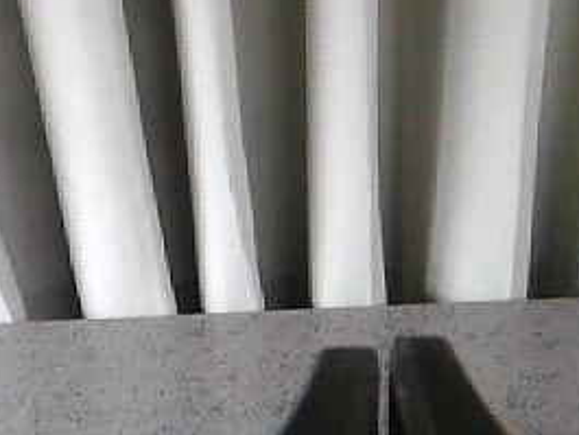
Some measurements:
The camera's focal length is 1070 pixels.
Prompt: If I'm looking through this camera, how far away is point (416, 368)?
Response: 0.103 meters.

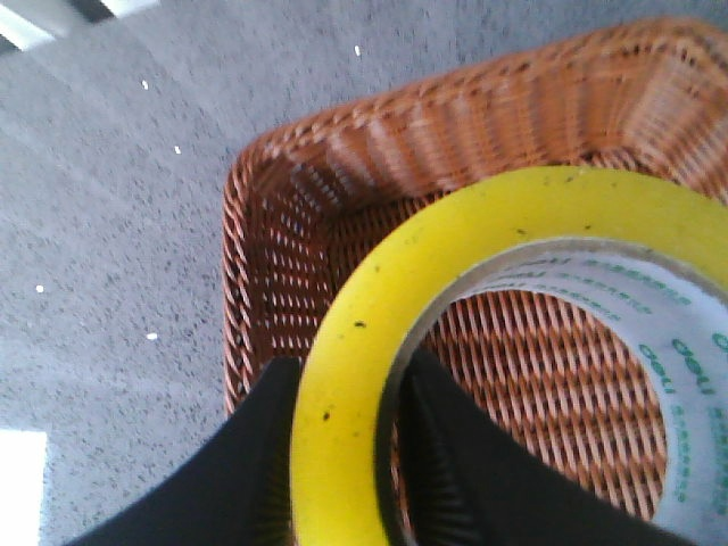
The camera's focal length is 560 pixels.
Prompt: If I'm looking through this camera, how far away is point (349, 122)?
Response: 0.285 meters.

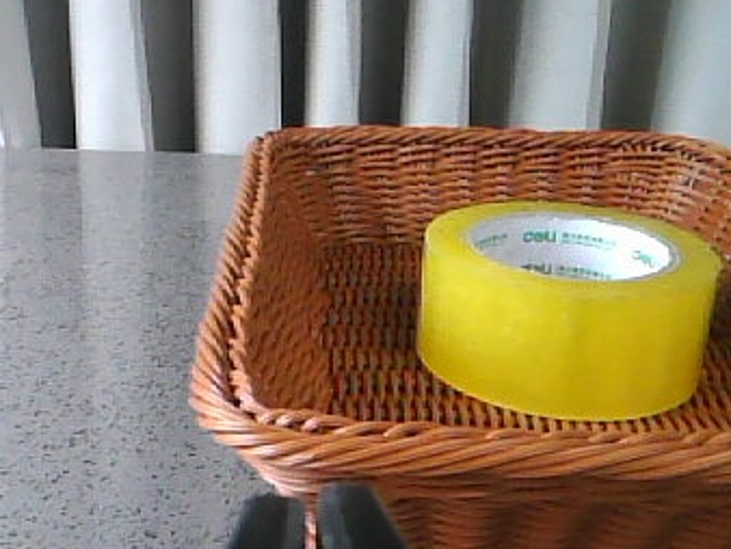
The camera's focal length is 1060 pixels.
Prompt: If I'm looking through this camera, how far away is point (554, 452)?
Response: 0.251 meters.

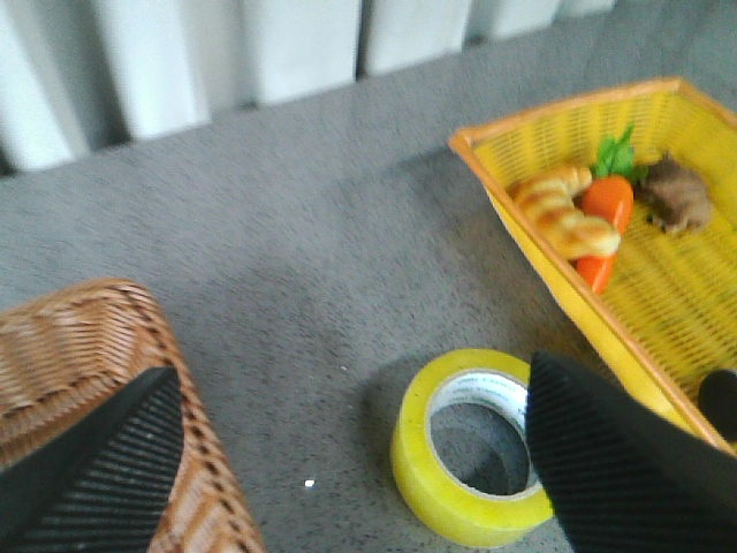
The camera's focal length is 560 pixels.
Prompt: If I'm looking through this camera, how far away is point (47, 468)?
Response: 0.072 meters.

